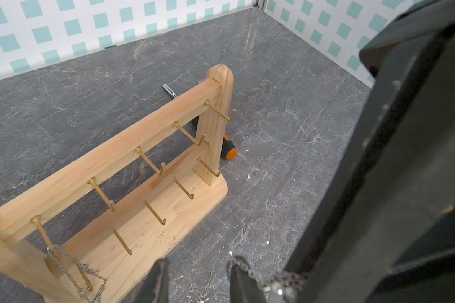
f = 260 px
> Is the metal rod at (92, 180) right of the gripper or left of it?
left
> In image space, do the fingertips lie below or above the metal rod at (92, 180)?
below
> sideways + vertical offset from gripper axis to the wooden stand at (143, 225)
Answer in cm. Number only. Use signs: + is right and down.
(-7.1, 16.1)
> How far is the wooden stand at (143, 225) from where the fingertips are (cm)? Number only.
25.2
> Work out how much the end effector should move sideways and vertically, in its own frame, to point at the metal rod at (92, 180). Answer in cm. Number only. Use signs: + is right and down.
(-7.7, 2.6)
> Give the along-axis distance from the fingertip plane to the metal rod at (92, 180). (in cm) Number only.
8.8
